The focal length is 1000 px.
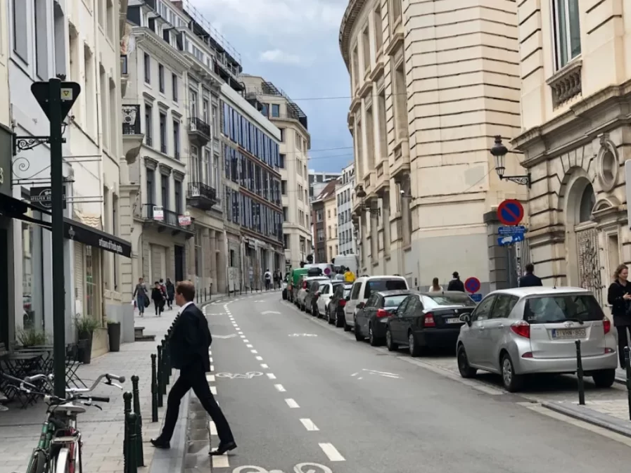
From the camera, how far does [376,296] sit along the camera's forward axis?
89.6 feet

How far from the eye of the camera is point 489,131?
114 feet

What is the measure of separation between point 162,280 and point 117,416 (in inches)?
1842

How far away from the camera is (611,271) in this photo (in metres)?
21.2

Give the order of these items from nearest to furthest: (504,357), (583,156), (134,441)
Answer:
1. (134,441)
2. (504,357)
3. (583,156)

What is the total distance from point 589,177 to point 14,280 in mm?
12169

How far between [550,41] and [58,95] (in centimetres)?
1765

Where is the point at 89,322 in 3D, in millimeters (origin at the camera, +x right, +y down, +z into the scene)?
(-5001, 1916, 22260)

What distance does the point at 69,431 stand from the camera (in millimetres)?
6689

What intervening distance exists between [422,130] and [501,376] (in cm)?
1958

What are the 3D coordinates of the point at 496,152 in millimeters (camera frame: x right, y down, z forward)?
(4226, -1966, 23326)

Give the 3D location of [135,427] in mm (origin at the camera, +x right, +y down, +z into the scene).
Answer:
(-1353, 1437, 7546)

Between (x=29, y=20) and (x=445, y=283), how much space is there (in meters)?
19.8

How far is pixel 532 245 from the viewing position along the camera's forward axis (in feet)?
82.1

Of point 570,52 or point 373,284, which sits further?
point 373,284

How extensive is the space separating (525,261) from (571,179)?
5910 millimetres

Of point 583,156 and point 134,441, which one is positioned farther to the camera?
point 583,156

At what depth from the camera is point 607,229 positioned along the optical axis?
21.1m

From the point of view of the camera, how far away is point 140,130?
51.6 metres

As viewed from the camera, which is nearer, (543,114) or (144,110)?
(543,114)

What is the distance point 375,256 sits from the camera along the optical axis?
160ft

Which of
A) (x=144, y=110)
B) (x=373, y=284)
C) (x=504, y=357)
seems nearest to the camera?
(x=504, y=357)

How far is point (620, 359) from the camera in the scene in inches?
683
